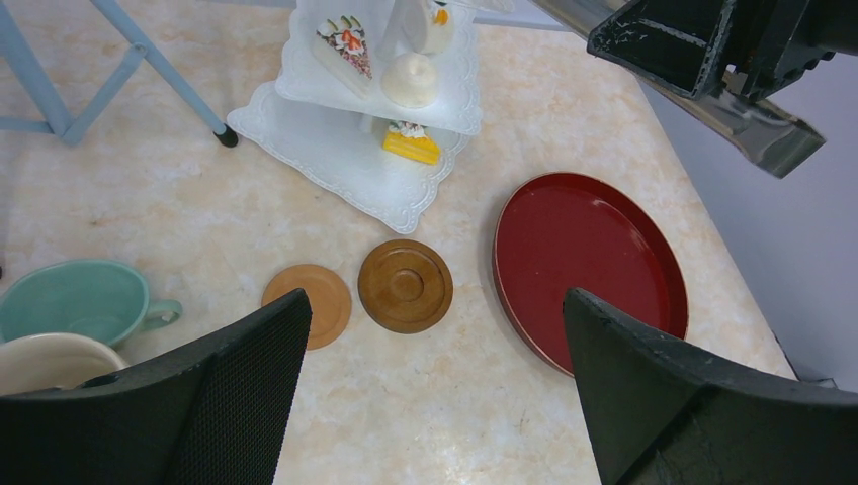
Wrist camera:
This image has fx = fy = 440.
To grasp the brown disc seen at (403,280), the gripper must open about 0.109m.
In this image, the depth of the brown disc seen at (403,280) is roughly 0.498m.
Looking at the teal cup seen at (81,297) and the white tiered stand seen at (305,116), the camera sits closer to the teal cup.
